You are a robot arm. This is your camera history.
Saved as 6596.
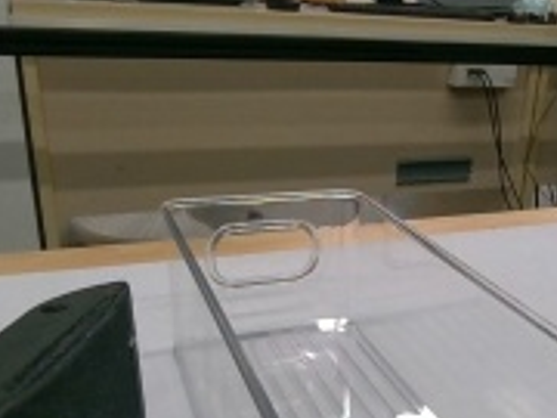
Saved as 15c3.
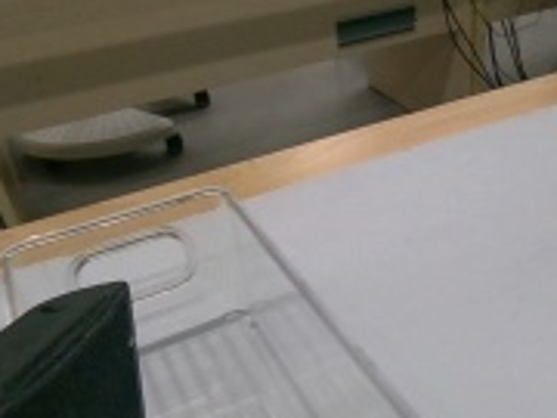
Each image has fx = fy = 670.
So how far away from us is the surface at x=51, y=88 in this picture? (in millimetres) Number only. 1421
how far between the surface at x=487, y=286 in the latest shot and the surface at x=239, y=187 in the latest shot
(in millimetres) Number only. 232
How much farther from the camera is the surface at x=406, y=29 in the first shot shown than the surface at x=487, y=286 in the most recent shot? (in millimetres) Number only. 1185
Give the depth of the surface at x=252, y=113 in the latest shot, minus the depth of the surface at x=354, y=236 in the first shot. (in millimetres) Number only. 1854
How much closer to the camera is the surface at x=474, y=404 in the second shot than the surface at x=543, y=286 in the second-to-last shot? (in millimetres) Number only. 132
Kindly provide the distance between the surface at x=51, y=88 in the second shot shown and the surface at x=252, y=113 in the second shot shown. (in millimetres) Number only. 856
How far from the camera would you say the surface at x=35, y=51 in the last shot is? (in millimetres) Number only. 1382
